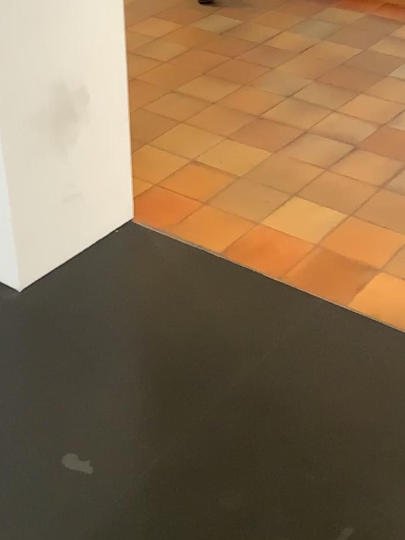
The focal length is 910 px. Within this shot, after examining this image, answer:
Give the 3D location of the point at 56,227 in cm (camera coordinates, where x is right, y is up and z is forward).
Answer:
(-49, 14, 307)

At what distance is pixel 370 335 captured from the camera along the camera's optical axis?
2.87 meters

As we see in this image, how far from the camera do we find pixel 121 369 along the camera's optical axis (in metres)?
2.74

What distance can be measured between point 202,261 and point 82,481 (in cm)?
104

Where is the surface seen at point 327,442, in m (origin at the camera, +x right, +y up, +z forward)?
(0.34, -0.46, 2.50)

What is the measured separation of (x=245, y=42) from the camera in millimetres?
4879

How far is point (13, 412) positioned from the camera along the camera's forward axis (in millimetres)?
2584

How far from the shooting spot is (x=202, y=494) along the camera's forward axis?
2352 mm

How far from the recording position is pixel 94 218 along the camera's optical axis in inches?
128

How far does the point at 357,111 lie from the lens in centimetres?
418

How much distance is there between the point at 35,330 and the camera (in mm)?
2883

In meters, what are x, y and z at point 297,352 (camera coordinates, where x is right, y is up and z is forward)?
(0.29, -0.25, 2.81)

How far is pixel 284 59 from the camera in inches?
185
